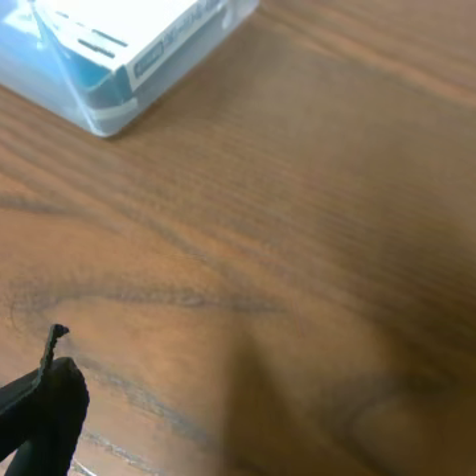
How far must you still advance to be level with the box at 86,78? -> 169 mm
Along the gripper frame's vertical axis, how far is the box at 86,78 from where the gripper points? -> up: 53 mm
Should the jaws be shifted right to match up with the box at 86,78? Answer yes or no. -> no
